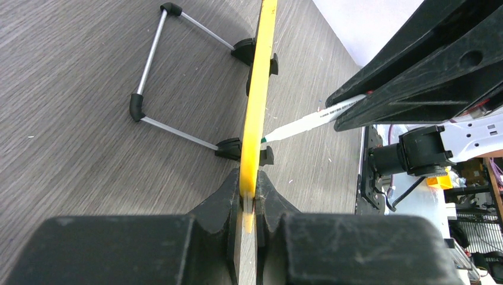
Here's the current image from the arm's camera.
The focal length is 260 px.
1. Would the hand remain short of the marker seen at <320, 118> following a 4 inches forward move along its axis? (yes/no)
No
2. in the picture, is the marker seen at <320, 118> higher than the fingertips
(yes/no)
Yes
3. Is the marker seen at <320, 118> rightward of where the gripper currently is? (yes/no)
Yes
